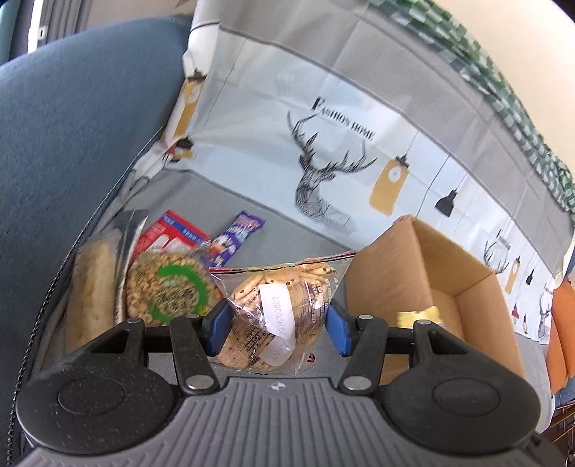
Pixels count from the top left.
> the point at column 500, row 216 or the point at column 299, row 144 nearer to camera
the point at column 299, row 144
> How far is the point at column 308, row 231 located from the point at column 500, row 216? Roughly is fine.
about 23 inches
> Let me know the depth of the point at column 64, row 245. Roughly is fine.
about 7 inches
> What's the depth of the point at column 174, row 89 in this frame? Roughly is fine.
about 12 inches
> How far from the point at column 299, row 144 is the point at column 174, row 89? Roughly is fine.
about 9 inches
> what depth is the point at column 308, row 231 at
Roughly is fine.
about 16 inches
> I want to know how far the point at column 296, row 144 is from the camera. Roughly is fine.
about 17 inches
